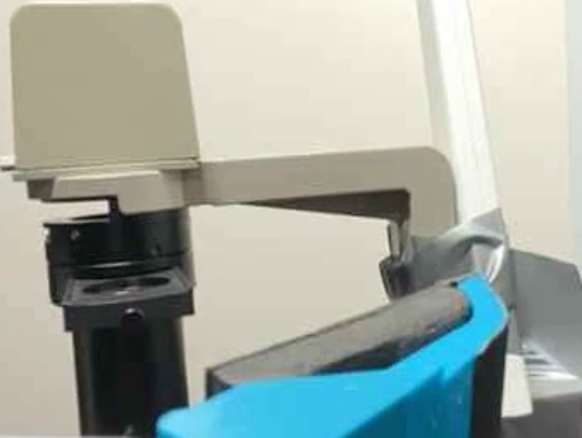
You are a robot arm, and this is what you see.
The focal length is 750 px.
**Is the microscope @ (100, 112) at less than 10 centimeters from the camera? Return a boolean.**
False

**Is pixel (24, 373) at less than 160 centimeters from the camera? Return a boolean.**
True

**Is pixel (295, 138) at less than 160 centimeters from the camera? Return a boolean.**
True

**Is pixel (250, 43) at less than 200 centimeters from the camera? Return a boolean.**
True

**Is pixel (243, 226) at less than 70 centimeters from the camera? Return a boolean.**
False

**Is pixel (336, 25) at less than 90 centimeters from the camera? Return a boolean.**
False

